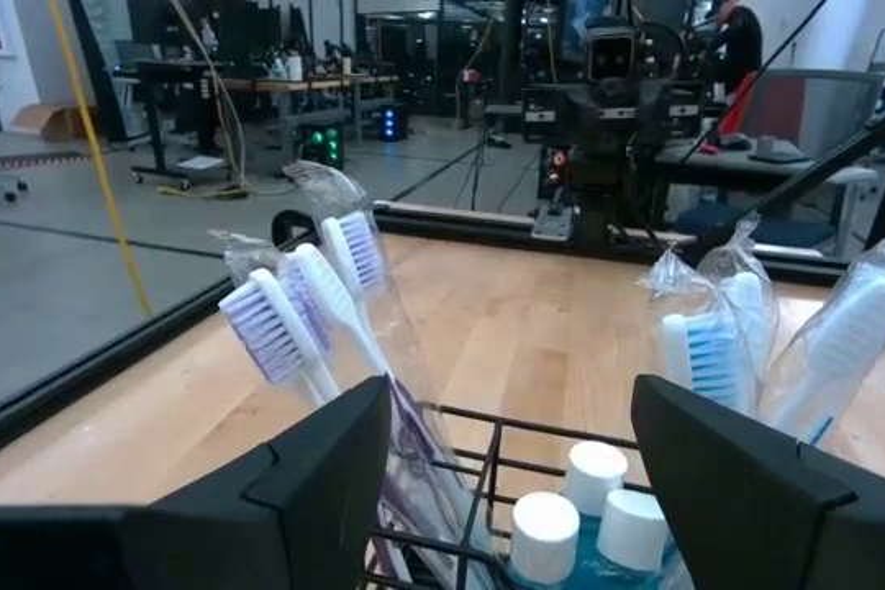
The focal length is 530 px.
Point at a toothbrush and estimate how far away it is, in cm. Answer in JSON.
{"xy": [705, 366], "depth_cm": 15.9}
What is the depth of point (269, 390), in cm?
41.3
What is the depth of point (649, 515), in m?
0.164
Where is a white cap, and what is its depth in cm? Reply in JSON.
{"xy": [544, 513], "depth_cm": 18.0}
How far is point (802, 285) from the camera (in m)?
0.681
